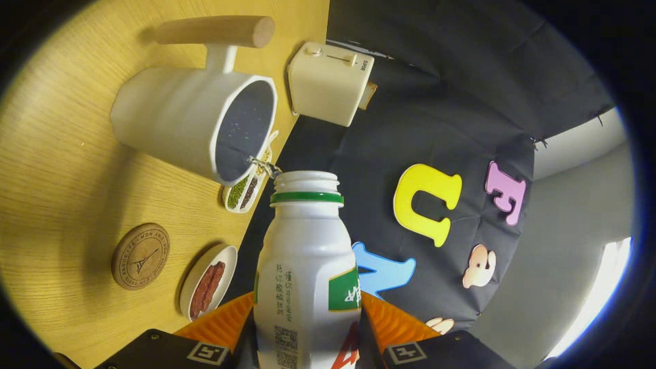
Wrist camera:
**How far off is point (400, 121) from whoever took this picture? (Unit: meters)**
Roughly 0.864 m.

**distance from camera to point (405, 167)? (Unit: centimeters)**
Its depth is about 82.6 cm.

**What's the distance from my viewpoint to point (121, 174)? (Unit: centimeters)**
13.0 cm or so.

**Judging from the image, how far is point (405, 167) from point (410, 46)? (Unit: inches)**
Just about 24.9 in.

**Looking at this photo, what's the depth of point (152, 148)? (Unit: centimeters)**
It's 10.6 cm away.

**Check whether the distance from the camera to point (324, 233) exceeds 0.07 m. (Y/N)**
Y

